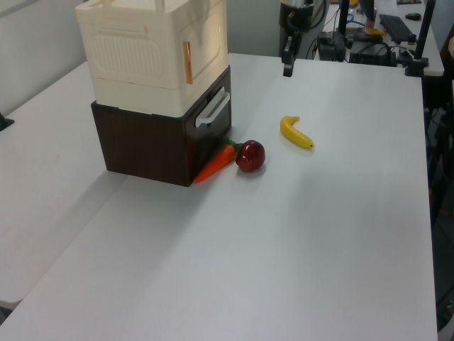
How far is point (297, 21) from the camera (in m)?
0.98
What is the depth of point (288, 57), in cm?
102.0
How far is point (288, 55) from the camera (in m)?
1.01
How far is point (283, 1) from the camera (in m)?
0.96
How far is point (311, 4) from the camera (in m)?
0.94
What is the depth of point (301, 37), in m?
1.04
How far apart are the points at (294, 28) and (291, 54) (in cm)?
5.6
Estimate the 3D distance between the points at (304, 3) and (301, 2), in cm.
0.8
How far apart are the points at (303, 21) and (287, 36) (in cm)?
4.9
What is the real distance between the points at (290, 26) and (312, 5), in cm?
6.5
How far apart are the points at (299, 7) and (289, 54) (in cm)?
10.3
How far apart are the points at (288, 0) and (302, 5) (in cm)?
3.3
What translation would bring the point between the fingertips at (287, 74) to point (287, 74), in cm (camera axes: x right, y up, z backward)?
-0.2, -0.2, 1.7
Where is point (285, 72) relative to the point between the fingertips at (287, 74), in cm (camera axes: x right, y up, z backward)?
-0.8, 0.2, 1.7
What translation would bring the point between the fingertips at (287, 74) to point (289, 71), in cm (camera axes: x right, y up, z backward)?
0.2, 0.4, 2.4
